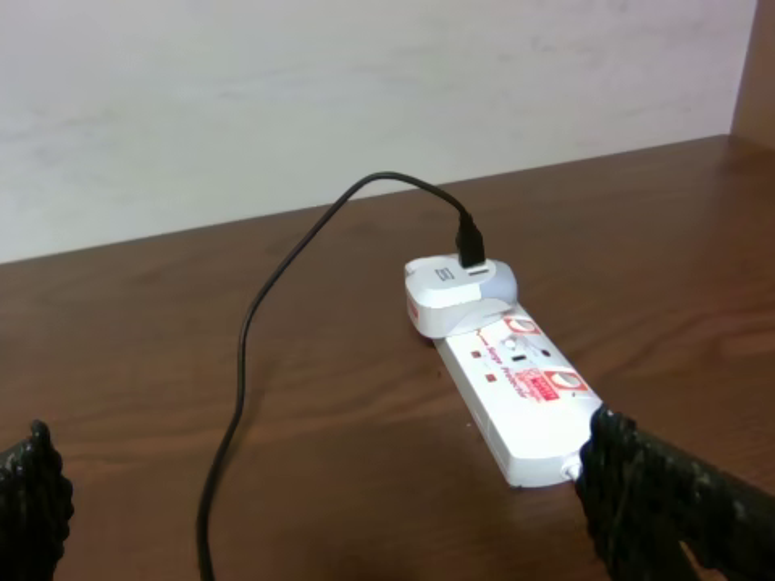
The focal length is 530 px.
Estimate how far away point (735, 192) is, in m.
0.499
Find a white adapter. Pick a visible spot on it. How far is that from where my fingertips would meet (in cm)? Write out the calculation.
Where the fingertips would meet: pixel (310, 480), depth ≈ 9.5 cm
White adapter: pixel (457, 296), depth ≈ 32.9 cm
Ahead = object depth − fingertip depth = 32.9 − 9.5 = 23.4 cm
Right of the fingertips ≈ 9.2 cm
Down from the fingertips ≈ -3.0 cm
Distance = √(ahead² + right² + down²) = √(23.4² + 9.2² + (-3.0)²) = 25.3 cm
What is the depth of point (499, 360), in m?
0.311
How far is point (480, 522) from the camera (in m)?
0.256
